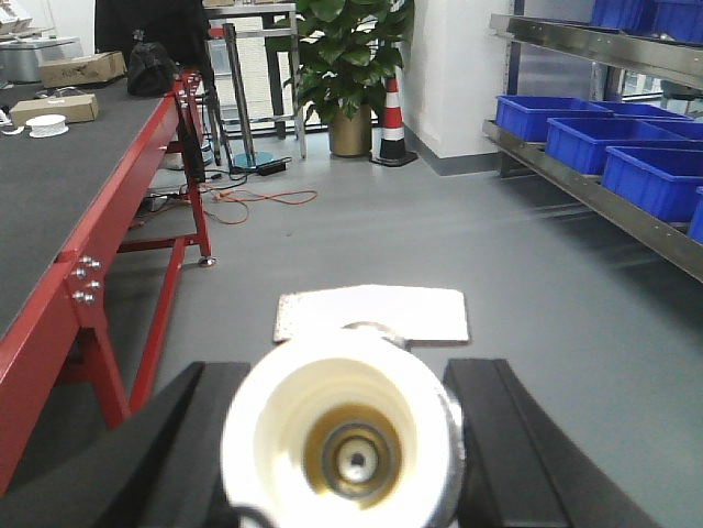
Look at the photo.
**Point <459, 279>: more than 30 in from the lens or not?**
Yep

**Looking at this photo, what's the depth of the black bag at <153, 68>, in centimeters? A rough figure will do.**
Roughly 188 cm.

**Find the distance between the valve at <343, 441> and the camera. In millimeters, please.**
104 mm or so.

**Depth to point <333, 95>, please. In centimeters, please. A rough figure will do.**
Maybe 317 cm.

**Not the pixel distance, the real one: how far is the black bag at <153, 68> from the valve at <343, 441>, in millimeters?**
Close to 1981 mm.

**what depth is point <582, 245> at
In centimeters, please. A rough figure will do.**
Close to 231 cm.

